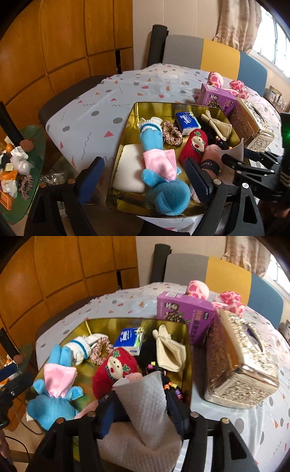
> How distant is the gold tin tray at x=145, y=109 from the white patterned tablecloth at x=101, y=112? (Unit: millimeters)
About 162mm apart.
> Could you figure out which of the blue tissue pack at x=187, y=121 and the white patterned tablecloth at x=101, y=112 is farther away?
The white patterned tablecloth is the farther one.
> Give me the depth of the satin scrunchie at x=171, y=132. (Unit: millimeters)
It's 280mm away.
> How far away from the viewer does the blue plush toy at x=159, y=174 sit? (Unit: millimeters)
Depth: 153mm.
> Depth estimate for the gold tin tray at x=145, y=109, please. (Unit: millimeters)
The gold tin tray at x=145, y=109 sits about 329mm away.
